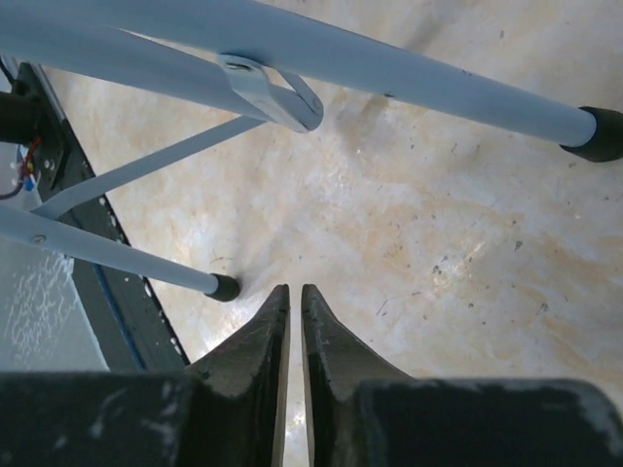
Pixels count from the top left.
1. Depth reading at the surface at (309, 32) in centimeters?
9.6 cm.
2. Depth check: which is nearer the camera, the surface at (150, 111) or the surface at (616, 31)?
The surface at (616, 31).
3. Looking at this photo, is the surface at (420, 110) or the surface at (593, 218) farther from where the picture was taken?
The surface at (420, 110).
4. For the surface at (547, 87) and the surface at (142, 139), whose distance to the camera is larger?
The surface at (142, 139).
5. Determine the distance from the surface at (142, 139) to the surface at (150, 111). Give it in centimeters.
2.8 cm.
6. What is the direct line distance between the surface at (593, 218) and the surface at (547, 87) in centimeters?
6.1 cm.
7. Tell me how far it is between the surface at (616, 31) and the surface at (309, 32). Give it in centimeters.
14.8 cm.
